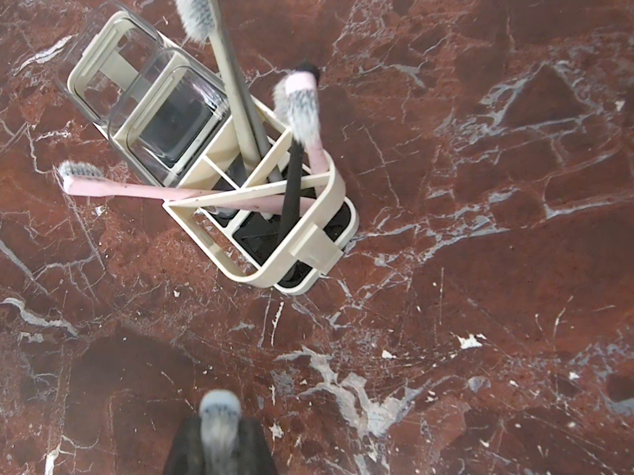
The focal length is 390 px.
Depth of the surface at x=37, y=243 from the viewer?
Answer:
37 centimeters.
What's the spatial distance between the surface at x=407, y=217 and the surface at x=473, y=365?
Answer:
10 centimeters.
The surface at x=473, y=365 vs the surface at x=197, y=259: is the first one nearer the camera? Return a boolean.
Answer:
True
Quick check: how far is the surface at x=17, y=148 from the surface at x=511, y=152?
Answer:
49 centimeters.
